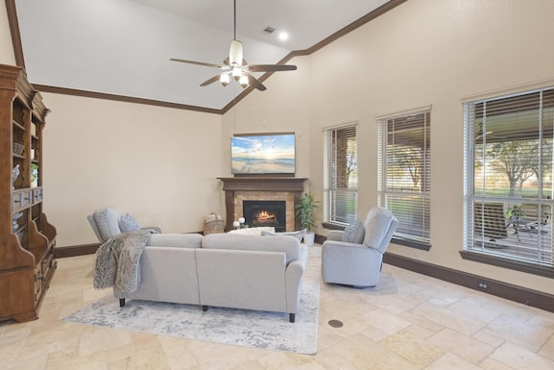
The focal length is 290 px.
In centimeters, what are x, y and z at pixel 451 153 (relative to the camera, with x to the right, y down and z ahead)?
(241, -44, 400)

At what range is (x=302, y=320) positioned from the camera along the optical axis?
2.97m

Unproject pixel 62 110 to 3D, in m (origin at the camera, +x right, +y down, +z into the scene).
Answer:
(-4.05, -1.42, 5.23)

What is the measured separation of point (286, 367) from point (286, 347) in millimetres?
254

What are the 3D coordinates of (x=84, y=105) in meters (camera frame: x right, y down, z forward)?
(-3.77, -1.57, 5.45)

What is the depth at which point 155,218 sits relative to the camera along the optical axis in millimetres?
6366

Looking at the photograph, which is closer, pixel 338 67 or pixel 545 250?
pixel 545 250

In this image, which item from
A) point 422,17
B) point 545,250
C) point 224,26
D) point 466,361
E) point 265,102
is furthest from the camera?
point 265,102

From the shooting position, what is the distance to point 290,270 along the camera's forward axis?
2.86 meters

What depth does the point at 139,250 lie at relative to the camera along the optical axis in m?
3.01

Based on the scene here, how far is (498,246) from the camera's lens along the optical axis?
3.70 meters

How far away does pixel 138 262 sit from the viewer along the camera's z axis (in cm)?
304

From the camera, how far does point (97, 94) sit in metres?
5.53

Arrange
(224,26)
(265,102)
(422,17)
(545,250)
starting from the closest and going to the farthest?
(545,250) < (422,17) < (224,26) < (265,102)

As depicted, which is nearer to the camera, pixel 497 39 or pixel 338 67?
pixel 497 39

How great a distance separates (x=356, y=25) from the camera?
5214 millimetres

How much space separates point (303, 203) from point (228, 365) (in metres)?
4.19

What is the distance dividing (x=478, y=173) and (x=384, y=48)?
250 centimetres

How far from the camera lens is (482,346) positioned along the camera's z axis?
2.56m

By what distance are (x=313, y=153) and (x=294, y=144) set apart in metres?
0.48

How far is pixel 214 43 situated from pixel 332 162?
337cm

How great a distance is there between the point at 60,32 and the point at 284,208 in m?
5.14
